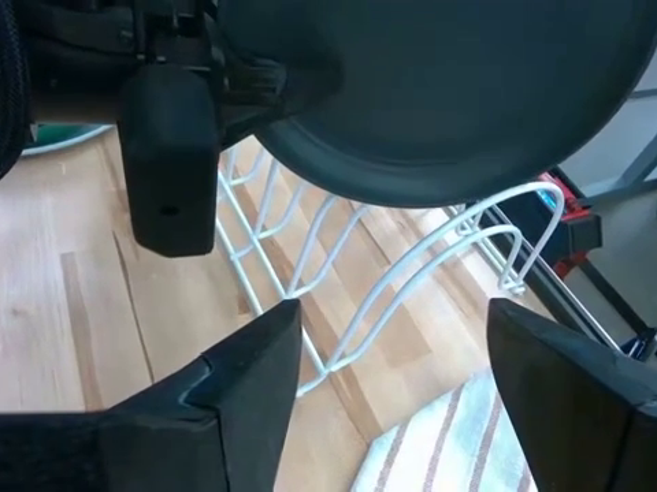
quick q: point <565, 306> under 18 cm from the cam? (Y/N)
N
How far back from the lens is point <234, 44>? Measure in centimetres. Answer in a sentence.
Point <234, 44> lies at roughly 20.8 cm from the camera.
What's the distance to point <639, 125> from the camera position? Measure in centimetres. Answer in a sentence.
In camera coordinates, point <639, 125> has a depth of 238.4 cm.
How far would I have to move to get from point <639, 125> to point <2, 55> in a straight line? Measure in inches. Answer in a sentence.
The real-world distance between point <639, 125> and point <2, 55> is approximately 117.4 in.
